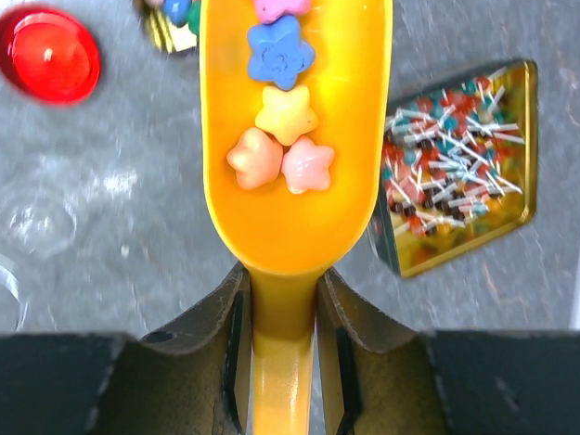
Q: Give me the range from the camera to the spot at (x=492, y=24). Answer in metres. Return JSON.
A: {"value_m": 0.349}
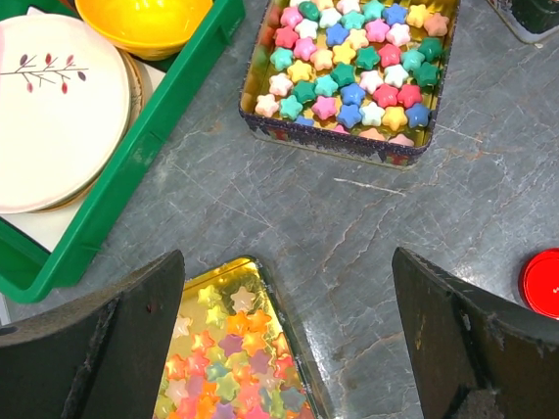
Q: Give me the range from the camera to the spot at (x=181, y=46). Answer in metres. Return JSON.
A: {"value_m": 0.366}
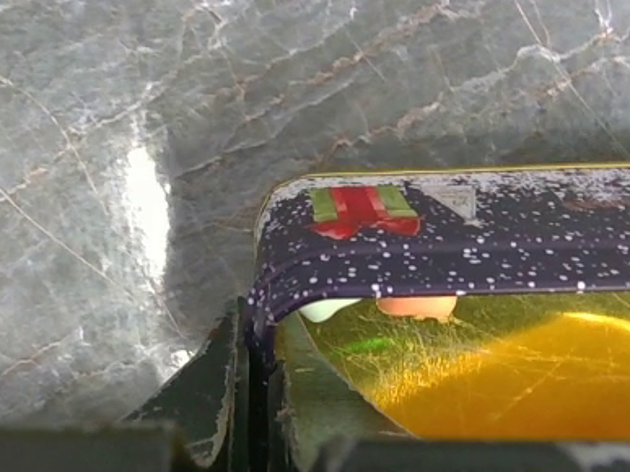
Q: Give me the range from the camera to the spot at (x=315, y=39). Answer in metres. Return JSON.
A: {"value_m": 0.166}
